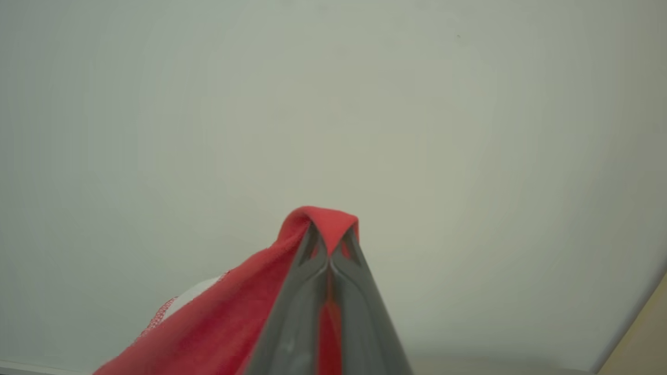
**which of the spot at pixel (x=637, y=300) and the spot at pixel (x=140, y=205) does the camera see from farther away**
spot at pixel (x=637, y=300)

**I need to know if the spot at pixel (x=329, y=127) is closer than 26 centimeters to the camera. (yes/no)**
No

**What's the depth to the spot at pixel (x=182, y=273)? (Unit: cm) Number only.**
55

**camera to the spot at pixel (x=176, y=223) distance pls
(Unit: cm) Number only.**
53

